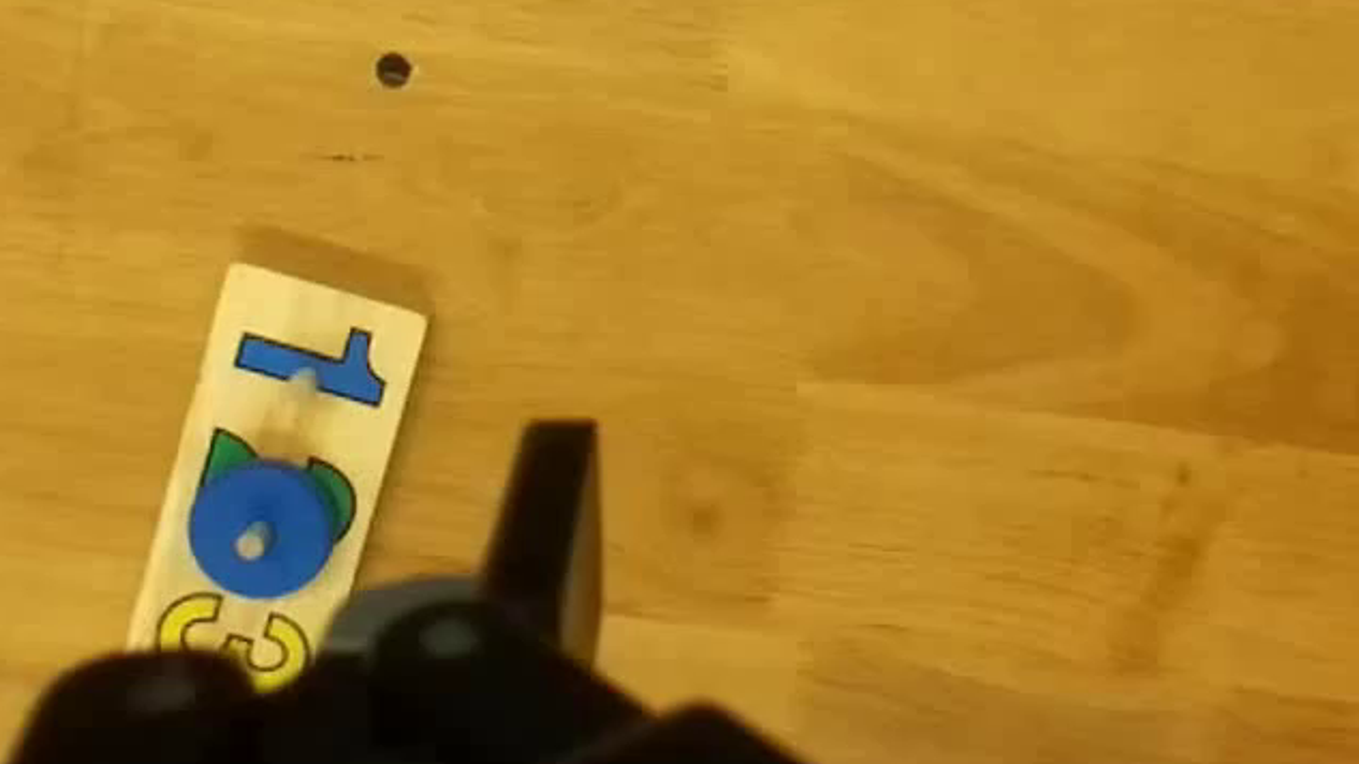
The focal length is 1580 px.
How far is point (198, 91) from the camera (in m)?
0.414
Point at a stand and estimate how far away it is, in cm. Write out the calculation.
Pixel: (359, 438)
Opposite edges: (176, 450), (377, 507)
Size in pixels = sqrt((377 - 176)**2 + (507 - 450)**2) = 209 px
Actual size ~ 5.5 cm
Depth = focal length * actual size / size in pixels = 1580 * 5.5 / 209 = 41.6 cm
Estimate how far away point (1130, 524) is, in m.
0.455
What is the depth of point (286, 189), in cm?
42.1
